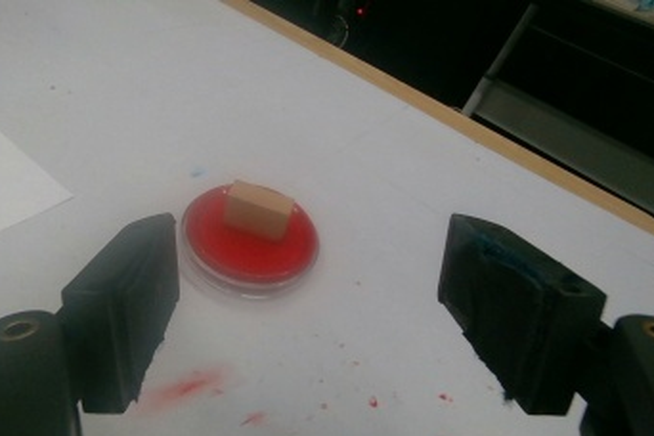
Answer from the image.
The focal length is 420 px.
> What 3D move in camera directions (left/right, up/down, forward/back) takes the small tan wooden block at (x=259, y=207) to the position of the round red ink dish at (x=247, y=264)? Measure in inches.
Left 0.2 in, down 1.2 in and back 0.0 in.
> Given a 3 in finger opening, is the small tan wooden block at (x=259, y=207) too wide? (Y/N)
N.
